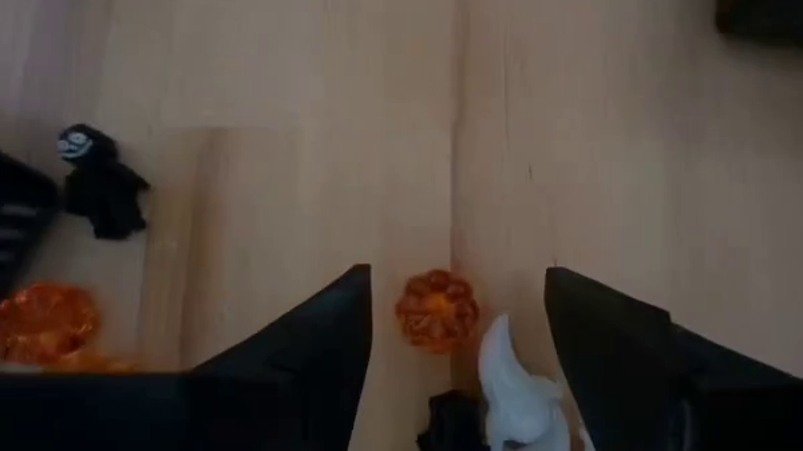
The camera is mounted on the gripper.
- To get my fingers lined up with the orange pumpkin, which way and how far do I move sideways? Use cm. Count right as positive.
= -0.8
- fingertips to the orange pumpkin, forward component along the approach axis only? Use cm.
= 1.0
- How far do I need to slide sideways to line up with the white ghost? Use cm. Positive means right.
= +1.3
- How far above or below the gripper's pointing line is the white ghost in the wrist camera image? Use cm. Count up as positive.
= -3.0
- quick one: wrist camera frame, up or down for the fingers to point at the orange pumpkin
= down
